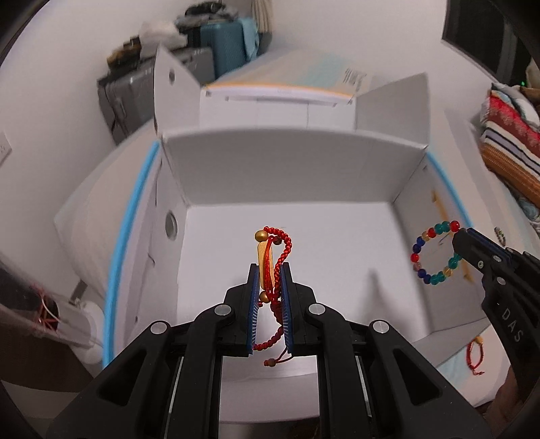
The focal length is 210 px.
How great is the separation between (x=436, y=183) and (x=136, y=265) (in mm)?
335

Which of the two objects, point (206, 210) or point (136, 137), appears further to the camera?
point (136, 137)

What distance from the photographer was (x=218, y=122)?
382 mm

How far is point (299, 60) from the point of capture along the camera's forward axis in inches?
31.21

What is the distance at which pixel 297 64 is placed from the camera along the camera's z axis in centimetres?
76.6

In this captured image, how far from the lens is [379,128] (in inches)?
12.65

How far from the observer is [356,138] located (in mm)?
205

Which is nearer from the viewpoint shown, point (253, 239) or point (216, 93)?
point (253, 239)

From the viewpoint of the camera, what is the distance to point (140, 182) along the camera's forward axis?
0.489 feet

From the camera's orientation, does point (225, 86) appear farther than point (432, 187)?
Yes

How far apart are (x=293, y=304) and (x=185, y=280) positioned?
7.33 inches

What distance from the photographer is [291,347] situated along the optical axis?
0.061 metres

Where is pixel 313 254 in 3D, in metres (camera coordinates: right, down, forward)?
(0.056, 0.041, 0.252)

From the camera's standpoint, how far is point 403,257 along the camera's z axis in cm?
25.1

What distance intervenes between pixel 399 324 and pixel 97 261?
438 millimetres

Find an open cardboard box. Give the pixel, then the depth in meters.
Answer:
(287,176), 0.248 meters

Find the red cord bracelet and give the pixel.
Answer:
(275, 257)

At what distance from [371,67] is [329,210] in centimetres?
110.9

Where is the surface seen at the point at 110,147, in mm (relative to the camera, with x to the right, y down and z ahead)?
(-664, -313, 644)
